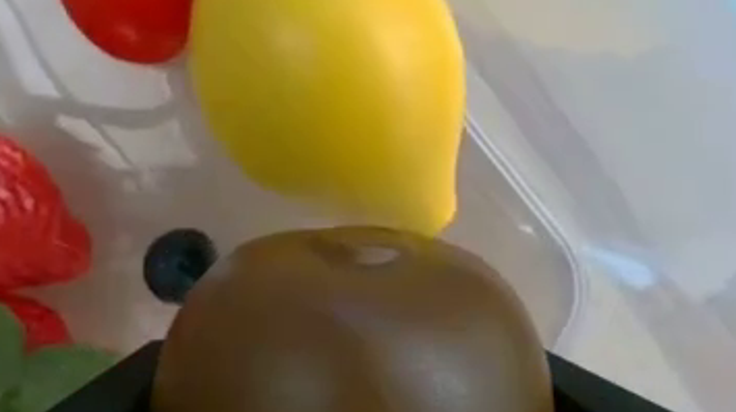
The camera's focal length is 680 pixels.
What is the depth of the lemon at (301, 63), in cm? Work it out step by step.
Actual size ≈ 4.5 cm
Opposite edges: (188, 54), (463, 78)
Size in the image = √((463 - 188)² + (78 - 54)²) = 276 px
Depth = focal length · actual size / size in the image = 680 · 4.5 / 276 = 11.1 cm
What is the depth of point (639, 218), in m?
0.15
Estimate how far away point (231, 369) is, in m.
0.07
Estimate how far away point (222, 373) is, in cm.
7.3
